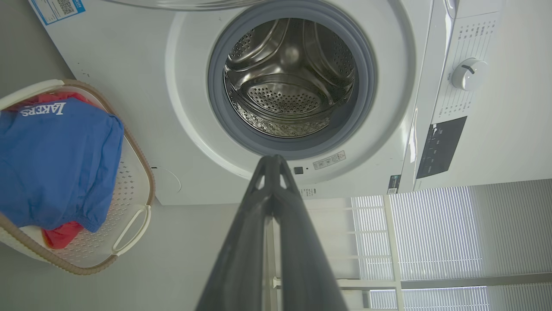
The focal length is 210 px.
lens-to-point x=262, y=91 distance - 85 centimeters
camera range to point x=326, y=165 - 55 centimeters
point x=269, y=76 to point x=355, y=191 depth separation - 25 centimeters
